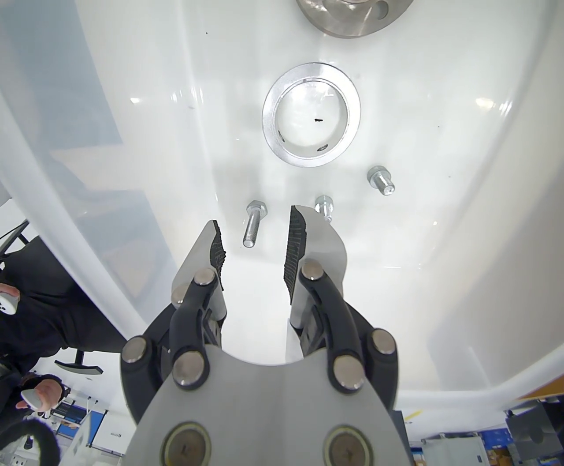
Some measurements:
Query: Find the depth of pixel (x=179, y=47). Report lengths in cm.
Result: 10.3 centimetres
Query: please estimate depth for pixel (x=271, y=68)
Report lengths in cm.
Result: 10.3 centimetres
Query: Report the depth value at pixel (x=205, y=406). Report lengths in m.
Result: 0.050 metres
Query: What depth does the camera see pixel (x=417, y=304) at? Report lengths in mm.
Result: 204 millimetres
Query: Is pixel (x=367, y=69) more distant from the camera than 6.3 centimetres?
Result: yep
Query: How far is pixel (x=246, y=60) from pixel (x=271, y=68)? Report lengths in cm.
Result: 1.3 centimetres
